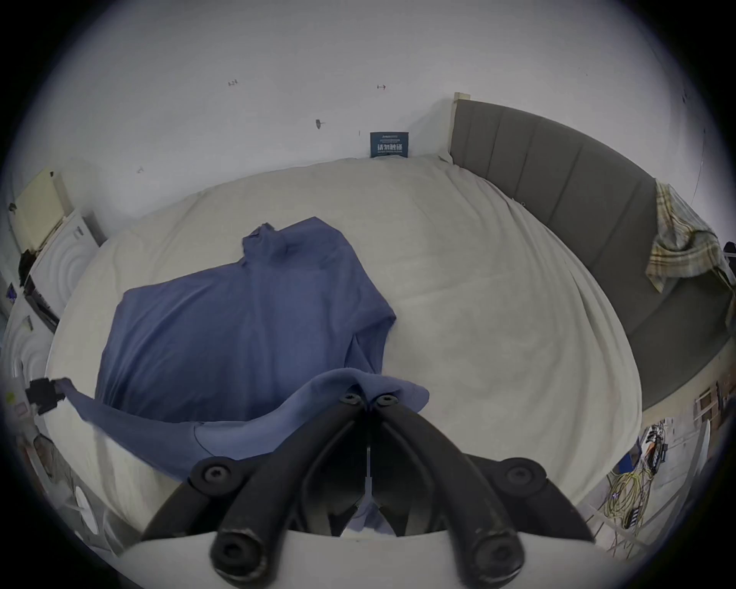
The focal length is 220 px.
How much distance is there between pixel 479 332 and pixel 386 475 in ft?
0.86

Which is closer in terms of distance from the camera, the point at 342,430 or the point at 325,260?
the point at 342,430

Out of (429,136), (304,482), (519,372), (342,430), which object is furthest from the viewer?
(429,136)

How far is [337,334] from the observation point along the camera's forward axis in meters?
0.29

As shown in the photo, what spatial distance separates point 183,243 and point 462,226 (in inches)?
28.57

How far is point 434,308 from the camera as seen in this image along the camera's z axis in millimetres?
313

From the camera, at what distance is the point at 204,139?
617 millimetres

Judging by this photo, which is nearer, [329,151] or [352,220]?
[352,220]

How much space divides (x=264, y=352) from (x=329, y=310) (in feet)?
0.37

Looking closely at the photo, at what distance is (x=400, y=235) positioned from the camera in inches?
16.63

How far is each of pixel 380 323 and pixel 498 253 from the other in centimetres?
27.9

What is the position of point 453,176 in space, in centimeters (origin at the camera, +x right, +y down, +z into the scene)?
(29.1, -40.5, 63.7)

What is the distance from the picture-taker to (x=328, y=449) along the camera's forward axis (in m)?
0.06

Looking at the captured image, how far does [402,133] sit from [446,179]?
0.41 meters

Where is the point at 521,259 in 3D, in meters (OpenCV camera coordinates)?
(0.308, -0.072, 0.362)

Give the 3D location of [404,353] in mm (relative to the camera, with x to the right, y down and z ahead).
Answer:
(48, 76, 273)

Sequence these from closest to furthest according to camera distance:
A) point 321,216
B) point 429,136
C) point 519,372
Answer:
1. point 519,372
2. point 321,216
3. point 429,136

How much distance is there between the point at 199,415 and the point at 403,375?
29.0cm

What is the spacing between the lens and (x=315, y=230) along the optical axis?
40.4 centimetres

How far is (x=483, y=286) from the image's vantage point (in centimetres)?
33.1

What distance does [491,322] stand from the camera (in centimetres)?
29.2

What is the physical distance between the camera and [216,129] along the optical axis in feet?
1.99

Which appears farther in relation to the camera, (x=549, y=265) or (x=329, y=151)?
(x=329, y=151)
